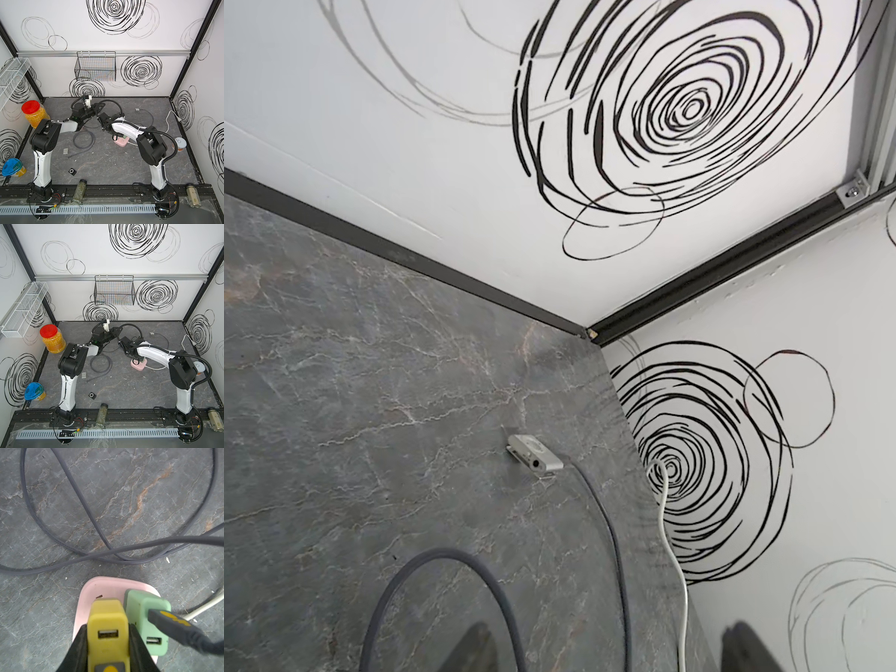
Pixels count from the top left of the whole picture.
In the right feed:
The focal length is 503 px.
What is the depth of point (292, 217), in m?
0.303
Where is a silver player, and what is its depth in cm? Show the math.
Pixel: (536, 452)
Edge pixels: (510, 434), (554, 472)
Size in pixels = sqrt((554 - 510)^2 + (472 - 434)^2) = 58 px
Real size: about 4.4 cm
Distance = focal length * real size / size in pixels = 503 * 4.4 / 58 = 38.2 cm
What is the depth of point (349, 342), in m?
0.296
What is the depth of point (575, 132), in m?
0.396
